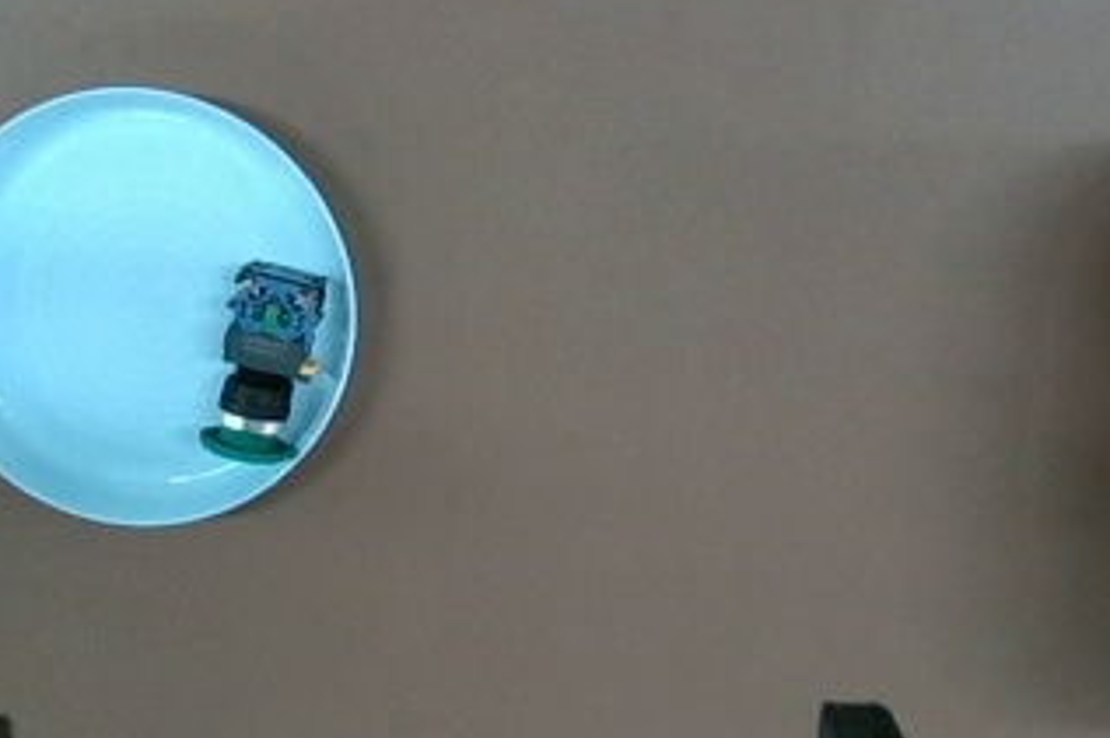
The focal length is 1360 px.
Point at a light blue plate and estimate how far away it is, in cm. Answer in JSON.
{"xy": [92, 232], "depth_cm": 56.9}
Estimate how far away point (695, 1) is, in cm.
54.8
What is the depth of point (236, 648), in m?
0.594
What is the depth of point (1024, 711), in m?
0.583
